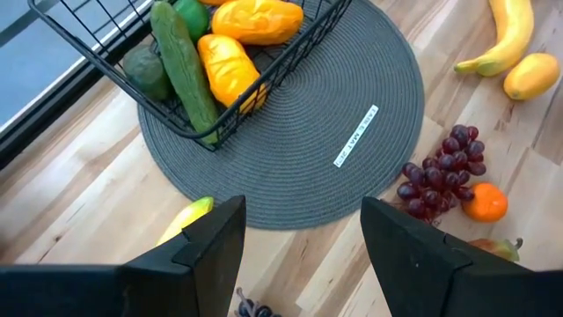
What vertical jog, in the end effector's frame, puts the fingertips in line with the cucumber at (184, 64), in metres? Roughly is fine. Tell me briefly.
You'd move 0.05 m up.
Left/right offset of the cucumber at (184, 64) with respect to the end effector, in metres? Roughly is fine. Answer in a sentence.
Taken left-right from the claw, the cucumber at (184, 64) is located 0.12 m to the left.
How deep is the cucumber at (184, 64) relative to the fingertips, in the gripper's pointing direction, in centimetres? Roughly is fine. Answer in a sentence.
The cucumber at (184, 64) lies ahead of the gripper tips, along the gripper axis, by 24 cm.
